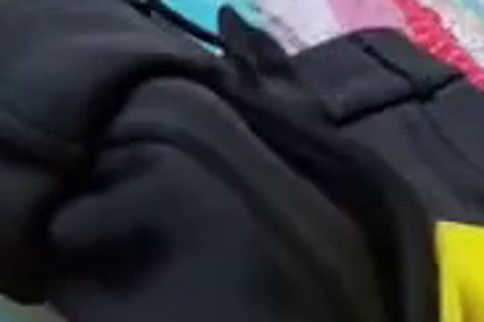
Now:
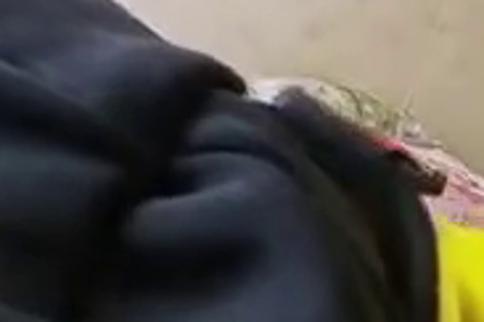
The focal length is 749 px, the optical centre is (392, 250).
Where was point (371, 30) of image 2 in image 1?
out of view
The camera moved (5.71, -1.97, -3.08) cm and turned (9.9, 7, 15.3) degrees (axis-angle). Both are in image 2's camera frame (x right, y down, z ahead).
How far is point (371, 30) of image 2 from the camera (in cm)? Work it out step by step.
Same point in image 1: out of view, so can't triangulate
Depth ≈ 208.6 cm
